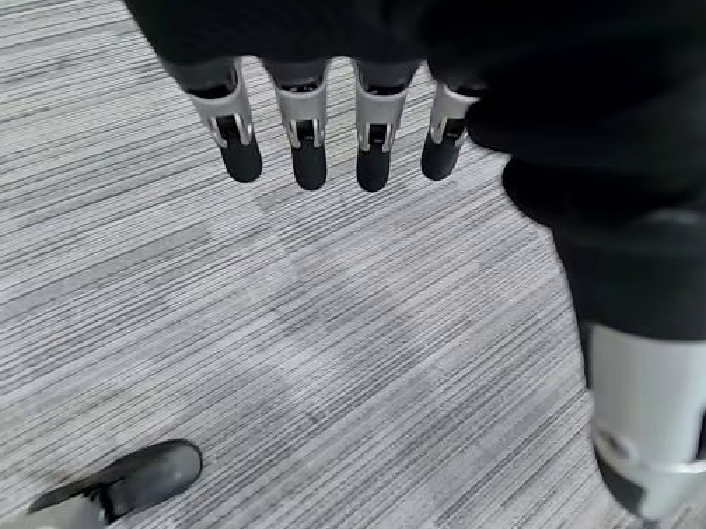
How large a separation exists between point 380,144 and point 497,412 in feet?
2.298

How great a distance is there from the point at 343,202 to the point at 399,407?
1.131ft

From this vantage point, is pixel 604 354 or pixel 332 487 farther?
pixel 332 487

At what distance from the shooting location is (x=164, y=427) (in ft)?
1.880

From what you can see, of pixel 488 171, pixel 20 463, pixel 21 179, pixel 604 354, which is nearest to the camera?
pixel 604 354

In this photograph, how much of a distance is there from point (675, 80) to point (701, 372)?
52 mm

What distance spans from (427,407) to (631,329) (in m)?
0.661

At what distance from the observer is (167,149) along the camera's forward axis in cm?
65.9

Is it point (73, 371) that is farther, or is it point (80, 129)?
point (80, 129)

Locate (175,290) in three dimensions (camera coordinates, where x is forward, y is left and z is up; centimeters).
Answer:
(61.7, 24.4, -3.6)

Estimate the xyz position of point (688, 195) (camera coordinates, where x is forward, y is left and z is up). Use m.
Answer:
(0.059, -0.046, 0.009)

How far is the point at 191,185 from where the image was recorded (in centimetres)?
65.7

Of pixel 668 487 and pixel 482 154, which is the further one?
pixel 482 154

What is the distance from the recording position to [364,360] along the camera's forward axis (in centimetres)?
68.0

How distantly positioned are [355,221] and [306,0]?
663mm

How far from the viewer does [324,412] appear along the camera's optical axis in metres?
0.643

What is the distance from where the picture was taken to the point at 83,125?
631mm

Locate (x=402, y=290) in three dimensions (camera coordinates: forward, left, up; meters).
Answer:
(0.729, -0.084, -0.044)

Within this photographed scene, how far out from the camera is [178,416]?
581 mm

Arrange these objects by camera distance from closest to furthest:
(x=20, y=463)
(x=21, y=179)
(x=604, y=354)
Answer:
(x=604, y=354)
(x=20, y=463)
(x=21, y=179)

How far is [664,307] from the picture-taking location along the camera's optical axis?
0.231ft

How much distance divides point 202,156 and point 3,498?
1.615 ft

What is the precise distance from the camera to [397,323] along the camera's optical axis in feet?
2.335
